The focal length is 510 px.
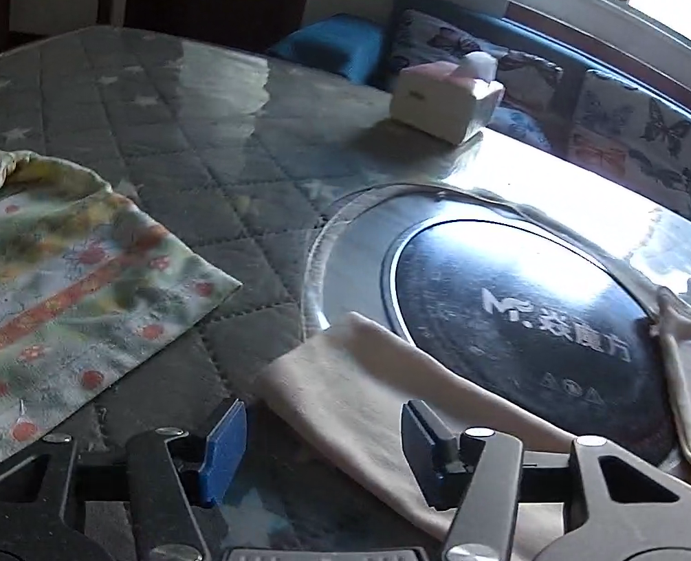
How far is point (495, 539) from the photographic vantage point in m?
0.065

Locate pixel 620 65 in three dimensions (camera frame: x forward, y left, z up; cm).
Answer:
(185.5, -120.6, 93.4)

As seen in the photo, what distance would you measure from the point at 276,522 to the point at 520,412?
12.9cm

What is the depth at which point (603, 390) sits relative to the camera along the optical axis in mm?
274

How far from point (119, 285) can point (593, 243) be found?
0.387 m

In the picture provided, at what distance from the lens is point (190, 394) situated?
198 mm

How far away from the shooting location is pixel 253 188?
0.339 metres

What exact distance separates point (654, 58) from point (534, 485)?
2.840m

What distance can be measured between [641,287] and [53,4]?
2.720 metres

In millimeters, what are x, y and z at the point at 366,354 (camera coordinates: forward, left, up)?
(237, -10, -34)

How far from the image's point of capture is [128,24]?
2.067 metres

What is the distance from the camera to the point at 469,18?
1.673m

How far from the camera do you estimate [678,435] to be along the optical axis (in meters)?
0.253

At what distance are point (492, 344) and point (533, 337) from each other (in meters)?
0.035

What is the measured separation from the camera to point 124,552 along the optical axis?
0.135 metres

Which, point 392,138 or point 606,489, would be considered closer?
point 606,489

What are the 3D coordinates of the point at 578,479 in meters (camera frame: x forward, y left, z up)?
(0.078, -0.041, -0.035)

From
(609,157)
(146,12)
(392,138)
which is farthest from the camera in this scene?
(146,12)

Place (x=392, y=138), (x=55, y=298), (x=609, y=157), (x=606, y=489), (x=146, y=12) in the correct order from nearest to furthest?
(x=606, y=489) → (x=55, y=298) → (x=392, y=138) → (x=609, y=157) → (x=146, y=12)

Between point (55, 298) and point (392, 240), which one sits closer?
point (55, 298)

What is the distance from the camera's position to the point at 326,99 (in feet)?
1.691

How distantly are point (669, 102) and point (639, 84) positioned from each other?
0.601 feet

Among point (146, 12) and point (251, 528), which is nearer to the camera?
point (251, 528)
